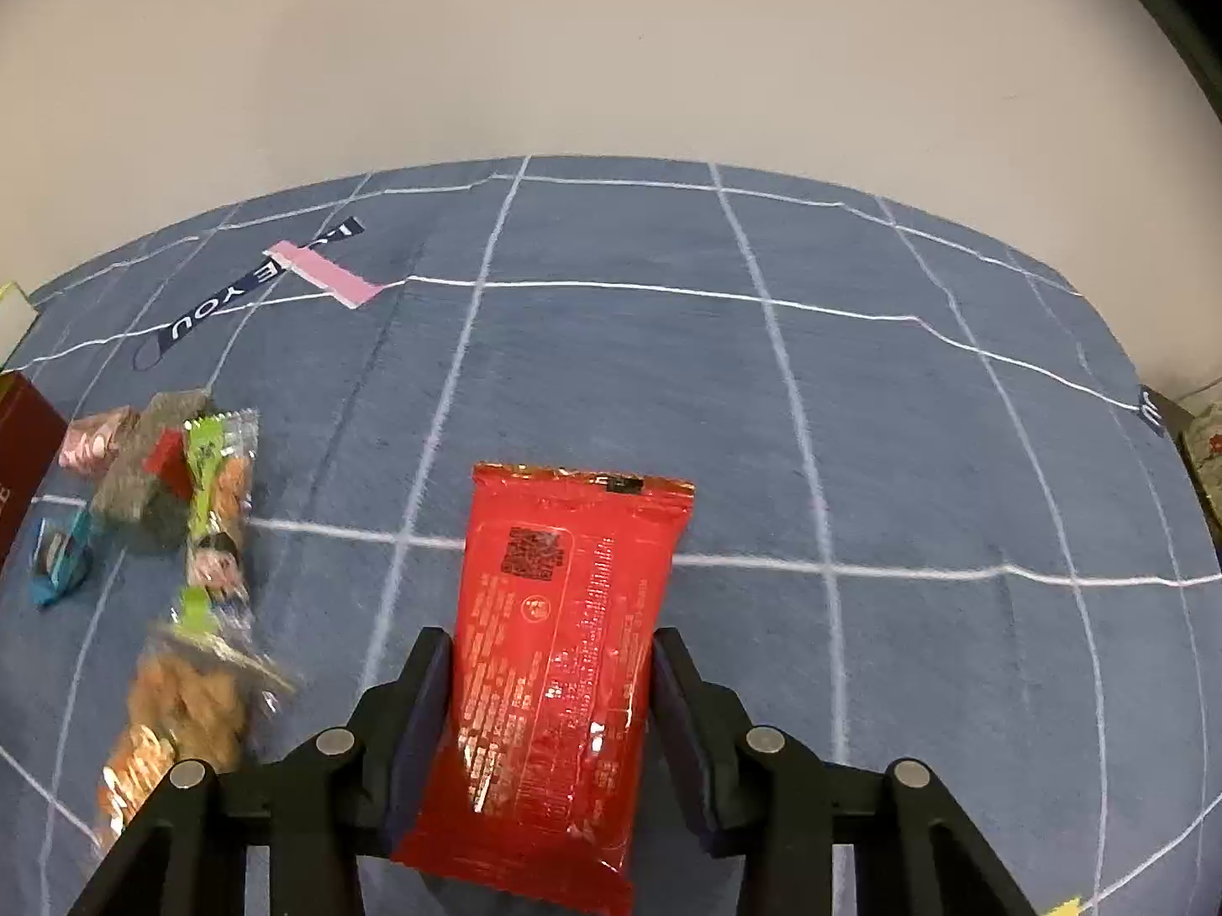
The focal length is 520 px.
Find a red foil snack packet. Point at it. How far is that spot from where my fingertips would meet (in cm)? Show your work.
Where the fingertips would meet: pixel (553, 652), depth ≈ 12.9 cm
Red foil snack packet: pixel (534, 776), depth ≈ 9.6 cm
Forward = object depth - fingertip depth = 9.6 - 12.9 = -3.3 cm
Right of the fingertips ≈ -0.4 cm
Down from the fingertips ≈ 1.8 cm
Total distance = √(forward² + right² + down²) = √((-3.3)² + (-0.4)² + 1.8²) = 3.8 cm
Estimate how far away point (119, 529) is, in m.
0.139
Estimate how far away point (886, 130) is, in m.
0.224
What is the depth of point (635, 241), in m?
0.224
